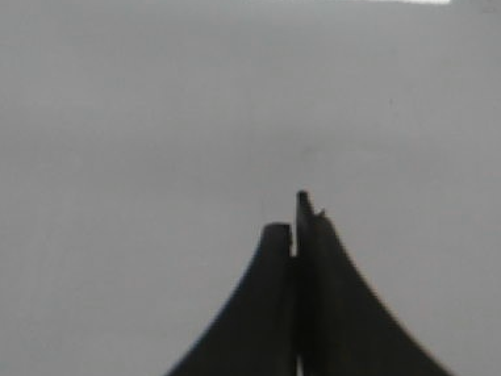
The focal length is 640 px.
The off-center distance of the board located at (x=71, y=124) from the gripper centerline is 125 mm to the left.
The approach depth from the fingertips to the board located at (x=71, y=124) is about 239 mm.
